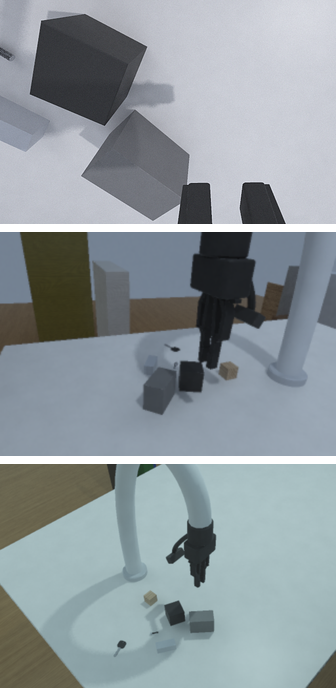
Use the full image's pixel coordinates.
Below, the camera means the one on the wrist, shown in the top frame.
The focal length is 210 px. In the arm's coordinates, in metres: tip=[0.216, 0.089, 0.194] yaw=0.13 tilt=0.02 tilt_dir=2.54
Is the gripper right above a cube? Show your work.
Cube: pixel (84, 66)
Spot straight below the gripper: (214, 93)
Offset right in the image ≈ -0.079 m
Offset up in the image ≈ 0.041 m
Image right, in the arm's axes = (cos(yaw), sin(yaw)) = (cos(0.13), sin(0.13)) = (0.992, 0.130)
Image up, in the arm's axes = (-sin(yaw), cos(yaw)) = (-0.130, 0.992)
Move = offset right × image right + offset up × image up = -0.079 × (0.992, 0.130) + 0.041 × (-0.130, 0.992) = (-0.084, 0.030) m
New position = tip + move = (0.216, 0.089) + (-0.084, 0.030) = (0.132, 0.119) m
Distance to move = √((-0.084)² + 0.030²) = 0.089 m
Lined up (within 0.02 m)? 0.089 ≥ 0.02, so no
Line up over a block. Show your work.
Block: pixel (140, 167)
Spot straight below the gripper: (214, 93)
Offset right in the image ≈ -0.055 m
Offset up in the image ≈ -0.033 m
Image right, in the arm's axes = (cos(yaw), sin(yaw)) = (cos(0.13), sin(0.13)) = (0.992, 0.130)
Image up, in the arm's axes = (-sin(yaw), cos(yaw)) = (-0.130, 0.992)
Move = offset right × image right + offset up × image up = -0.055 × (0.992, 0.130) + (-0.033) × (-0.130, 0.992) = (-0.050, -0.040) m
New position = tip + move = (0.216, 0.089) + (-0.050, -0.040) = (0.166, 0.049) m
Distance to move = √((-0.050)² + (-0.040)²) = 0.064 m
Lined up before the move (within 0.02 m)? 0.064 ≥ 0.02, so no
